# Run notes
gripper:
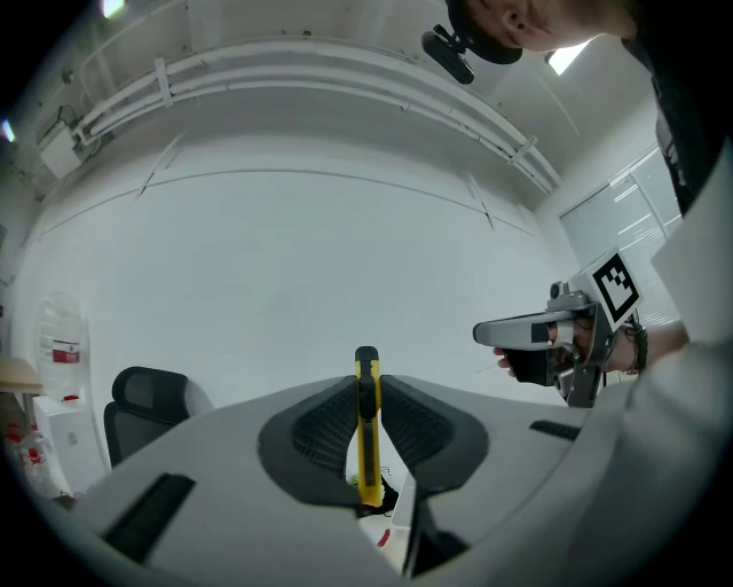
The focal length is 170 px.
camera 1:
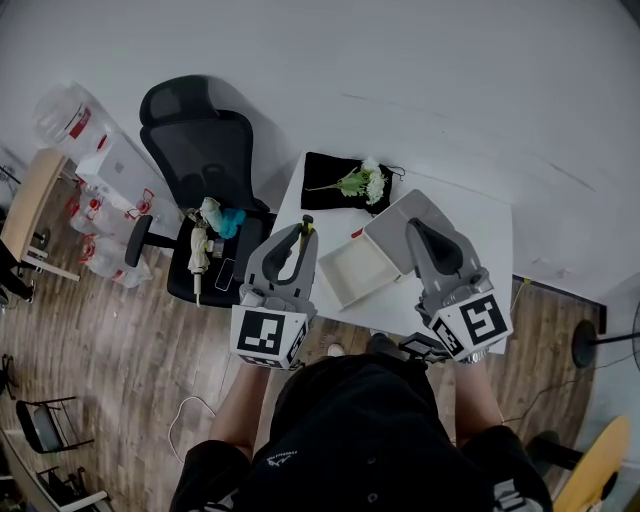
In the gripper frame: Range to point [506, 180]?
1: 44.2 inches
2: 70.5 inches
2

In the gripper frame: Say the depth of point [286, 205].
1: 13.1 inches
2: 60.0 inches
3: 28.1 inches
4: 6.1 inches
3

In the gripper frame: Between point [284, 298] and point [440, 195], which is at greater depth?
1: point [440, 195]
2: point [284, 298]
1

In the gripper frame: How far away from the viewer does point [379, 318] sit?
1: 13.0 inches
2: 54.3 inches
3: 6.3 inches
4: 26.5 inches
4

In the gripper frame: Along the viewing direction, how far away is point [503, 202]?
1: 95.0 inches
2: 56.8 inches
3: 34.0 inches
2

